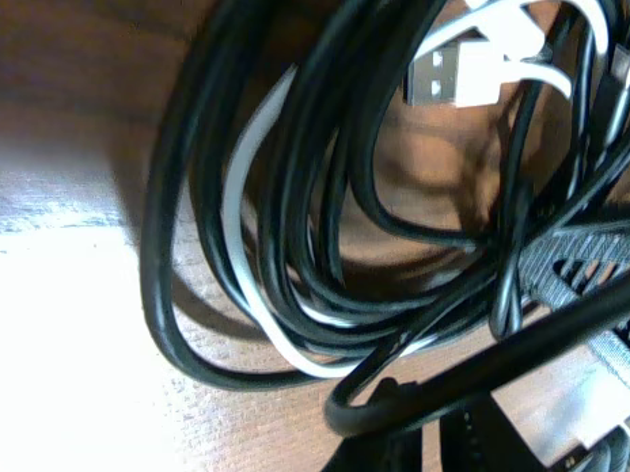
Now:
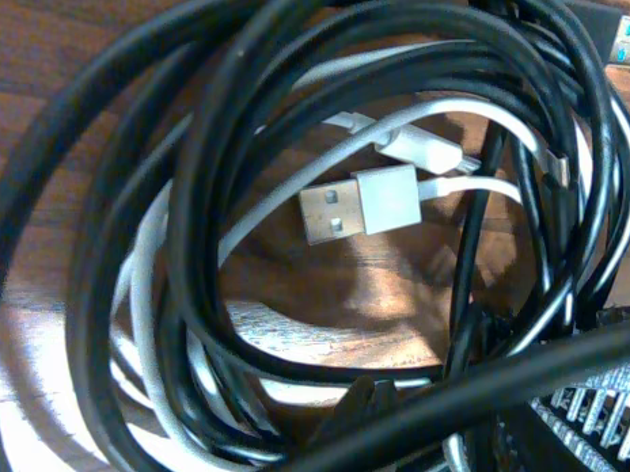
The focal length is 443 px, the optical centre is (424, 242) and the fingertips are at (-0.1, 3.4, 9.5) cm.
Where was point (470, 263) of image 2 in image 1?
[519, 147]
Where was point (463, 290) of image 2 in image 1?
[513, 171]
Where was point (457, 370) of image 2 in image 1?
[519, 238]
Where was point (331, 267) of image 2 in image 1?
[407, 133]
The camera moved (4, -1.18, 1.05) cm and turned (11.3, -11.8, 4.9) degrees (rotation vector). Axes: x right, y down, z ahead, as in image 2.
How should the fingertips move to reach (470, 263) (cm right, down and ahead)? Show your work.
Match in image 1: (519, 147)
Lens distortion: small
Corrected for the turn = (519, 147) rotated by (-11.3, 11.8, -4.9) degrees = (611, 221)
Shift in x = 611 − 470 = 141 px
Pixels from centre = 611 − 424 = 187 px
Depth = (focal length × move right − pixels from centre × move ahead) ÷ shift = (443 × 4 − 187 × 1.05) ÷ 141 = (1772 − 196.35) ÷ 141 = 1575.65 ÷ 141 = 11.2 cm
Right of the camera = (x − centre x) × depth ÷ focal length = (470 − 424) × 11.2 ÷ 443 = 1.2 cm
Down from the camera = (y − centre y) × depth ÷ focal length = (263 − 242) × 11.2 ÷ 443 = 0.5 cm
From the fingertips = (right, down, depth) − fingertips = (1.2, 0.5, 11.2) − (-0.1, 3.4, 9.5) = (1.3, -2.9, 1.7) cm
Would the fingertips close on that exact spot? no
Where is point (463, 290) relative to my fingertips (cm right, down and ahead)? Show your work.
Match in image 1: (513, 171)
Lens distortion: small
Corrected for the turn = (513, 171) rotated by (-11.3, 11.8, -4.9) degrees = (609, 246)
Shift in x = 609 − 463 = 146 px
Pixels from centre = 609 − 424 = 185 px
Depth = (focal length × move right − pixels from centre × move ahead) ÷ shift = (443 × 4 − 185 × 1.05) ÷ 146 = (1772 − 194.25) ÷ 146 = 1577.75 ÷ 146 = 10.8 cm
Right of the camera = (x − centre x) × depth ÷ focal length = (463 − 424) × 10.8 ÷ 443 = 1.0 cm
Down from the camera = (y − centre y) × depth ÷ focal length = (290 − 242) × 10.8 ÷ 443 = 1.2 cm
From the fingertips = (right, down, depth) − fingertips = (1.0, 1.2, 10.8) − (-0.1, 3.4, 9.5) = (1.1, -2.2, 1.3) cm
Would the fingertips close on that exact spot? no
